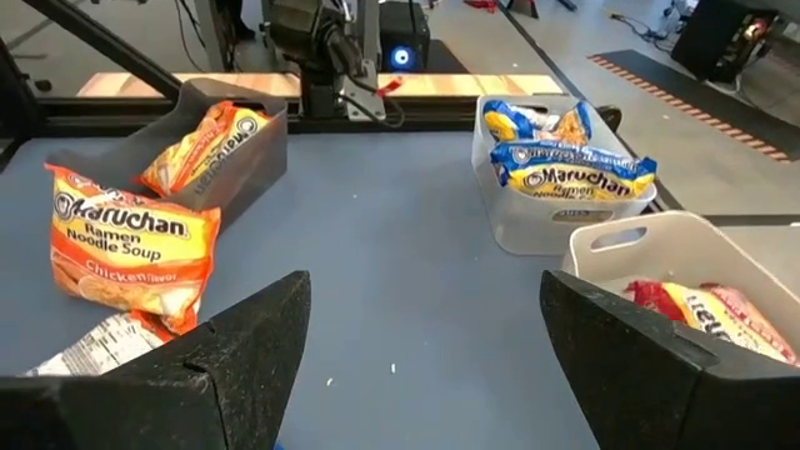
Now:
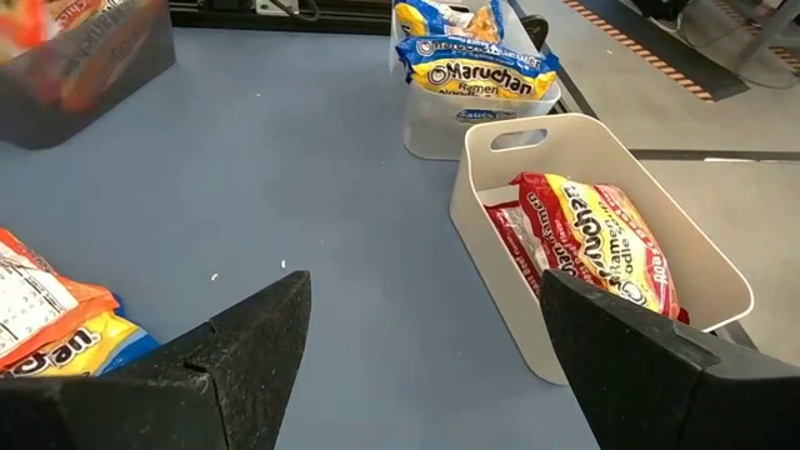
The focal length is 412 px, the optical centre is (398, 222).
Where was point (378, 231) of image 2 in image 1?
[480, 332]
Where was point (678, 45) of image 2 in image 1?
[740, 107]
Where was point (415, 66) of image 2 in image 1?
[512, 173]
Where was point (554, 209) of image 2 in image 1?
[676, 319]
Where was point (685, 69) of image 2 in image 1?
[752, 130]
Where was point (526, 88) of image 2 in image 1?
[624, 190]
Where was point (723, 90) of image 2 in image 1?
[798, 149]
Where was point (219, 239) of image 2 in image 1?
[331, 341]
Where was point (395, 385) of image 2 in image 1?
out of view
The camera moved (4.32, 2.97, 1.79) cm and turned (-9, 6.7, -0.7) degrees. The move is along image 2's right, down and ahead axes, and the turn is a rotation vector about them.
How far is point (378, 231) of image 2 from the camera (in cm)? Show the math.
In image 1: (480, 332)
Lens distortion: small
Corrected for the turn = (480, 332) rotated by (9, -6.7, 0.7) degrees = (428, 264)
Shift in x = 428 - 378 = 50 px
Pixels from centre = 428 - 398 = 30 px
Depth = (focal length · move right - pixels from centre · move ahead) / shift = (412 · 4.32 - 30 · 1.79) / 50 = (1779.84 - 53.7) / 50 = 1726.14 / 50 = 34.5 cm
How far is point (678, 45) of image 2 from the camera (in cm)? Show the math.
In image 1: (740, 107)
Lens distortion: small
Corrected for the turn = (740, 107) rotated by (9, -6.7, 0.7) degrees = (683, 51)
Shift in y = 51 - 45 = 6 px, too small to triangulate
Depth ≈ 243.5 cm
